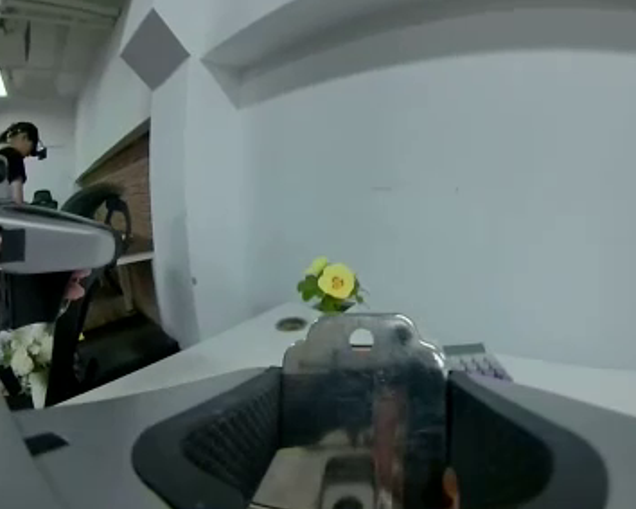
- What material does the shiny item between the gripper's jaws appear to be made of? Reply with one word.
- Metal
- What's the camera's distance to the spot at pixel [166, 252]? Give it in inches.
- Approximately 40.6 inches
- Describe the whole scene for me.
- A gripper with dark jaws is over a white desk against a plain pale wall, with a shiny metal piece between its jaws. Yellow flowers with green leaves and part of a keyboard are on the desk. At the left, a person in a dark cap stands in the background, and some white flowers are lower down.
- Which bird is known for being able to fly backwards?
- The hummingbird
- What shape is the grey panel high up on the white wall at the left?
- It looks like a diamond.
